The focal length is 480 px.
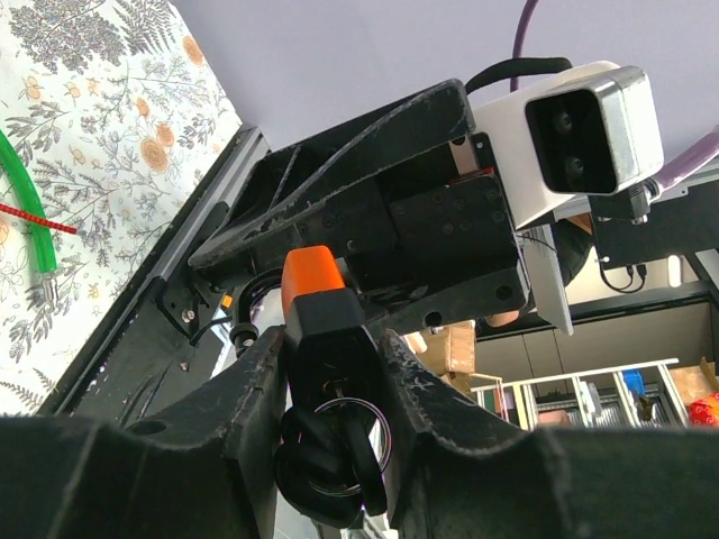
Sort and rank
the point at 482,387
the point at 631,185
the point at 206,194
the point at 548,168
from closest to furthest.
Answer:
the point at 631,185 → the point at 548,168 → the point at 206,194 → the point at 482,387

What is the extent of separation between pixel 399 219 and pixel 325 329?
0.406 ft

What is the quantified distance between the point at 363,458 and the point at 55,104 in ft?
1.53

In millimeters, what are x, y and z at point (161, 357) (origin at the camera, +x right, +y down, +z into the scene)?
(-197, 87, 468)

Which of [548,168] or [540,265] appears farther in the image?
[540,265]

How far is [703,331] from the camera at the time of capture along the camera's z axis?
465.6cm

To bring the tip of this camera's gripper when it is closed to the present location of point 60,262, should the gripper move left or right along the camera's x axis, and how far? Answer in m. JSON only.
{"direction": "left", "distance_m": 0.242}

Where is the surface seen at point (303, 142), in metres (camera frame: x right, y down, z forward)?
(-0.026, -0.058, 0.221)

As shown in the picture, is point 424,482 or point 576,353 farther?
point 576,353

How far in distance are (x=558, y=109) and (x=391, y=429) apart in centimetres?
15.1

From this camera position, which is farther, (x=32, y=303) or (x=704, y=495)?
(x=32, y=303)

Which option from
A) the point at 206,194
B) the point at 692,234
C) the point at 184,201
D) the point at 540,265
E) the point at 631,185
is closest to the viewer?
the point at 631,185

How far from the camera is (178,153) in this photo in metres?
0.58

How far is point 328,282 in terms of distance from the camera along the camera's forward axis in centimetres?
13.2

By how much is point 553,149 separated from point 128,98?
47.9cm

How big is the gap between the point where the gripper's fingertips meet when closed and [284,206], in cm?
6.2

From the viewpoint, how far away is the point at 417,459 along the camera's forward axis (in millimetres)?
71

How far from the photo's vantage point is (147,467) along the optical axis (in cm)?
4.3

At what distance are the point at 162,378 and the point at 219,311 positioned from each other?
12.3 cm

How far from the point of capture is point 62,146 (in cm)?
42.1

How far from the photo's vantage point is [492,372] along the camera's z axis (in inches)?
196.17

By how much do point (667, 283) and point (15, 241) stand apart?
5844 millimetres

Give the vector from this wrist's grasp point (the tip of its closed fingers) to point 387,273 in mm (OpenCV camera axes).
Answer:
(22, -18, 94)

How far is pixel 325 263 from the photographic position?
14.2 cm

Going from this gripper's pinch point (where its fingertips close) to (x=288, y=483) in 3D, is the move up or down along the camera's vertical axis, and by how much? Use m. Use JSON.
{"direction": "down", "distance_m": 0.026}

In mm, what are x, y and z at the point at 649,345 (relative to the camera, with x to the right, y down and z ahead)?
(2800, 734, 4749)

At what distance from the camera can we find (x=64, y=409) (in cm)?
36.4
